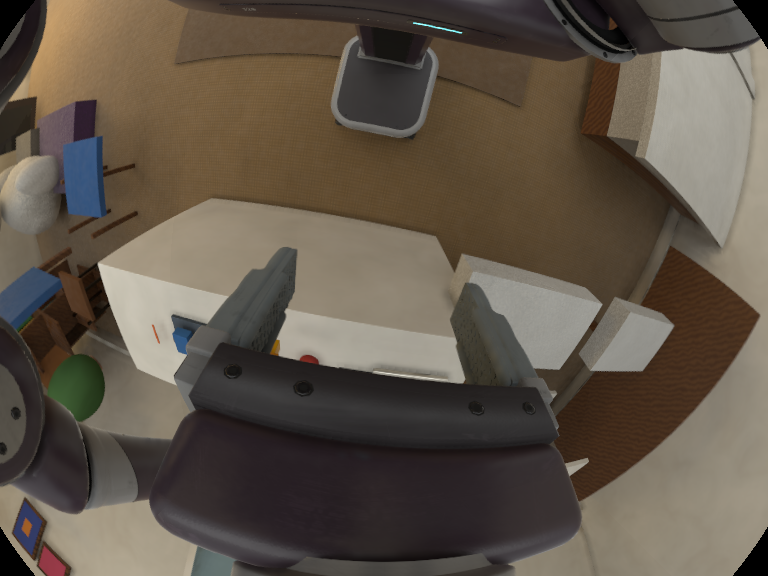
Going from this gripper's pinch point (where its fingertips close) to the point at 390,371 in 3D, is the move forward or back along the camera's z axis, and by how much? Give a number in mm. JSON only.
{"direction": "forward", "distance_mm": 615}

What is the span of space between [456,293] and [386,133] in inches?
28.14

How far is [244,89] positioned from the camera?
1.039m

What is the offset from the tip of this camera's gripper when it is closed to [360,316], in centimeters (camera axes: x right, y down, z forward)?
(-5.9, 7.6, 56.4)

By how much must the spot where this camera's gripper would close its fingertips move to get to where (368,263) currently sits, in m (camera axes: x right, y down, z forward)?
(-0.054, -0.090, 0.848)

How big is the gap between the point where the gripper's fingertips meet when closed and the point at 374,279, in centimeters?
75.4

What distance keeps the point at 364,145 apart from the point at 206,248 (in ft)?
2.911

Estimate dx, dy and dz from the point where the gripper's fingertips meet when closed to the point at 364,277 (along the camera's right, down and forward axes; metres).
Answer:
(-0.062, -0.034, 0.750)

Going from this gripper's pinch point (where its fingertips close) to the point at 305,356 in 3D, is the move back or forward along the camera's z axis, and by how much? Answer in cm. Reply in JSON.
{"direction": "forward", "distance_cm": 59.3}

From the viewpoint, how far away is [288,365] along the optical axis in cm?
6.2

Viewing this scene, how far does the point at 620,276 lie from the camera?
161.7cm

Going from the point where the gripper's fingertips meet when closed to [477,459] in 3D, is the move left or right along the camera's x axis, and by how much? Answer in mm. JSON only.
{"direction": "right", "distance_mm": 23}

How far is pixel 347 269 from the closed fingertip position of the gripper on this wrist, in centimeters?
78.5

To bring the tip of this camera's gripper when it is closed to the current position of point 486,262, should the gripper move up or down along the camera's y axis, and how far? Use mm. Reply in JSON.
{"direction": "up", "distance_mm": 84}

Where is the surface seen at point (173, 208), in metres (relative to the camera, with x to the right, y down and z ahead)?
(-1.368, -0.517, 1.350)

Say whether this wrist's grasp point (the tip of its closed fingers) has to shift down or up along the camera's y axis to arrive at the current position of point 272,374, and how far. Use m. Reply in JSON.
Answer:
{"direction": "down", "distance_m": 0.021}

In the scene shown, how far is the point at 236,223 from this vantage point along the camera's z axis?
1.079 m

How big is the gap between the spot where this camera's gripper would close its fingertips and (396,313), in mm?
617

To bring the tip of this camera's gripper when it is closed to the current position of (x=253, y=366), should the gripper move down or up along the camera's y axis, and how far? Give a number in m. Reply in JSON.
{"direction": "down", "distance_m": 0.020}

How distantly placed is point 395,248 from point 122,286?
111.6cm
